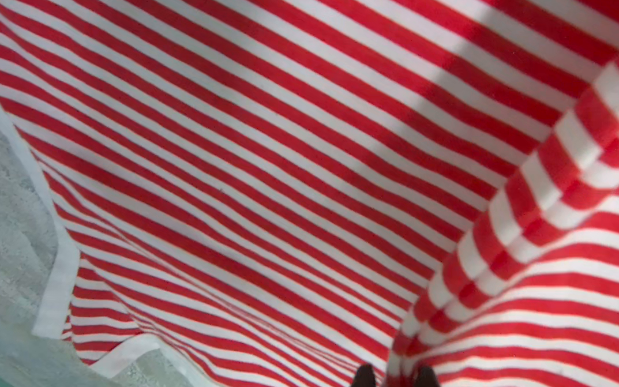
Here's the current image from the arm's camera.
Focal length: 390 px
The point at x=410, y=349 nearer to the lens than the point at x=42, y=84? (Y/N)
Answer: Y
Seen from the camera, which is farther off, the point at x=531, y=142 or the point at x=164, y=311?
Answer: the point at x=164, y=311
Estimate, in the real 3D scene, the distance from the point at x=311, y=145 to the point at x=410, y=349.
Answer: ~64 mm
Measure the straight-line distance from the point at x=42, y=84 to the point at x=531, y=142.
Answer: ~175 mm
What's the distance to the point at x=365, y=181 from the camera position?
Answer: ~125 mm
